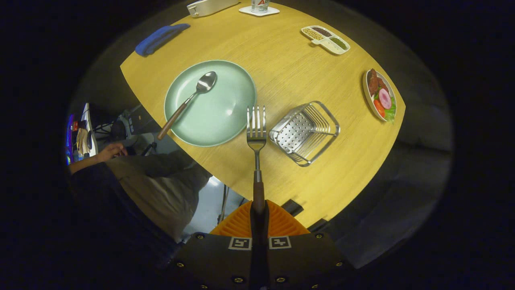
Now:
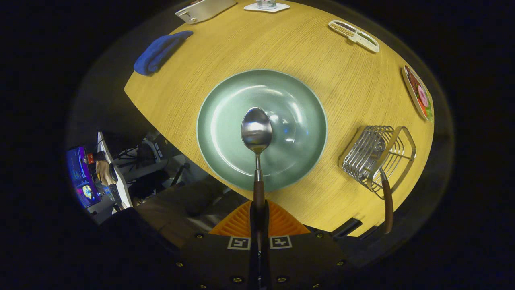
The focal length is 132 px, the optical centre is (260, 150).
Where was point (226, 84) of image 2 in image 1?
[194, 68]
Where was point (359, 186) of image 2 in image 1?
[291, 162]
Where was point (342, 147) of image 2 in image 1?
[272, 123]
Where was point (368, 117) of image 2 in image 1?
[304, 102]
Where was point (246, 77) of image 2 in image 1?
[208, 65]
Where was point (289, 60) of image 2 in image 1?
[246, 55]
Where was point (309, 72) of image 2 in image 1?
[258, 65]
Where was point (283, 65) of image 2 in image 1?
[240, 59]
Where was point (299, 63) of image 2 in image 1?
[253, 58]
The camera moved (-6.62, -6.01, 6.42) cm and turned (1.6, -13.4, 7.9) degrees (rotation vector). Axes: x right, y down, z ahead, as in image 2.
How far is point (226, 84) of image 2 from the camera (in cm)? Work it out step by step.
Same point in image 1: (194, 68)
Lens distortion: too large to triangulate
Estimated depth ~ 18.8 cm
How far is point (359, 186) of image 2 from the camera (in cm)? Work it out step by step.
Same point in image 1: (291, 162)
Lens distortion: too large to triangulate
Estimated depth ~ 20.8 cm
